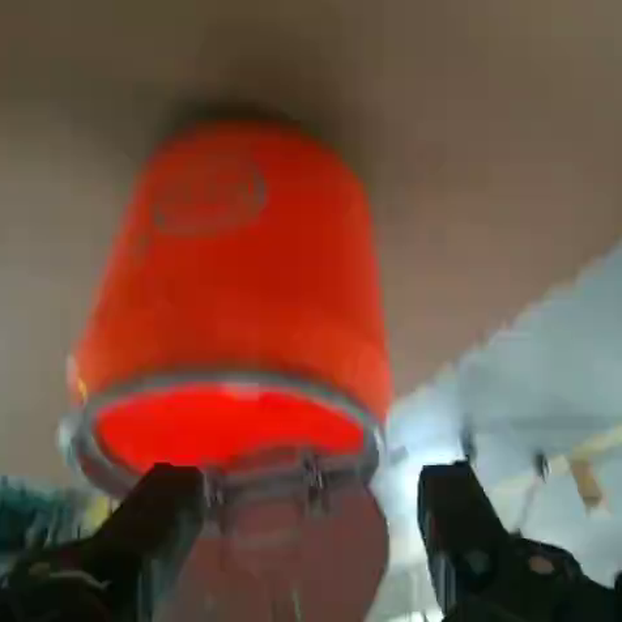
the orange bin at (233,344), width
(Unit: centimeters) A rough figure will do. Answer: 15cm.
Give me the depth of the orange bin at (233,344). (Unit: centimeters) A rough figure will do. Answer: 21cm.
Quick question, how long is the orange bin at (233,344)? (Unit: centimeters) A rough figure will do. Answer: 21cm.
